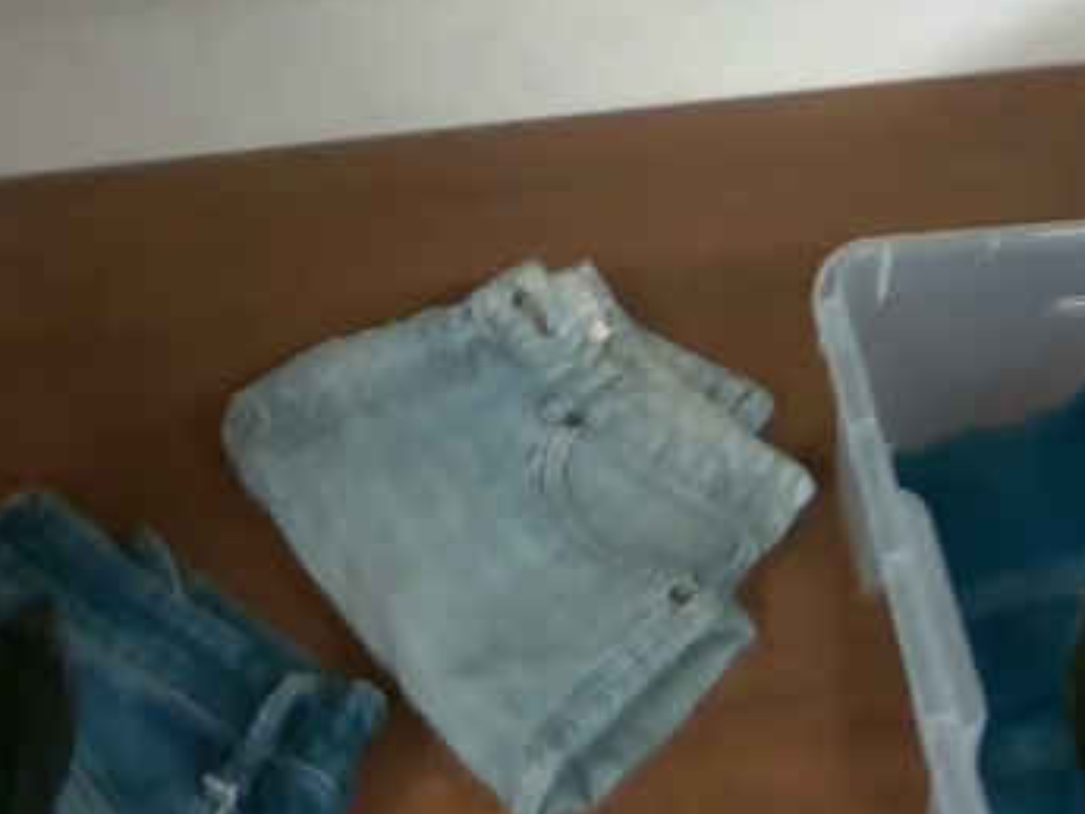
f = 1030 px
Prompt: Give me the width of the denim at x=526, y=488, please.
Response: Approx. 21.6 cm.

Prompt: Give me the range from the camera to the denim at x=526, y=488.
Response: Approx. 46.9 cm.

